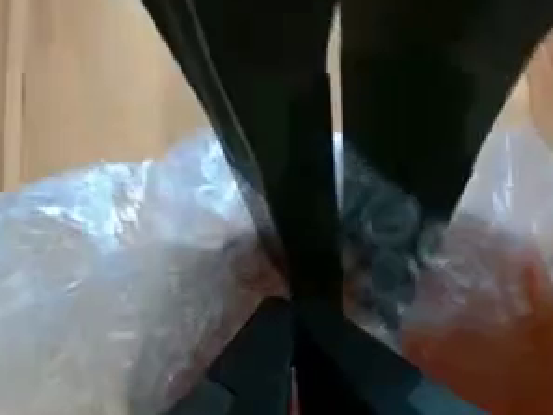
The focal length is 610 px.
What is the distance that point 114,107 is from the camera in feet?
0.61

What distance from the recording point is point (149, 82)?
18.9 cm

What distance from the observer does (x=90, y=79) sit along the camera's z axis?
7.44 inches

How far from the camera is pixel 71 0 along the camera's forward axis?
0.637ft

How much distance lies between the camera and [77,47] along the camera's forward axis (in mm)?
191

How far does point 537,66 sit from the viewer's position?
189mm

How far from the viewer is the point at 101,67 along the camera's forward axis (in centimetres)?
19.0

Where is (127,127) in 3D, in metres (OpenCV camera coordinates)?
(-0.046, -0.025, 0.186)

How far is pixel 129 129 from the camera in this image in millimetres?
186

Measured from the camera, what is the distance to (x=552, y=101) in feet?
0.61
